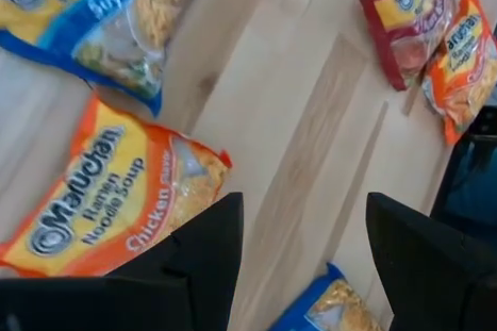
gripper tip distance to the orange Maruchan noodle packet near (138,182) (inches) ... 5.9
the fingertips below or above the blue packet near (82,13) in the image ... below
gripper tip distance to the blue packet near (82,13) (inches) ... 7.4
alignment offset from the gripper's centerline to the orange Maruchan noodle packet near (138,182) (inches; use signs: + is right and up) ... [-3.9, -1.6]
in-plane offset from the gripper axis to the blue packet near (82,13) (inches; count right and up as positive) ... [-4.9, 2.5]
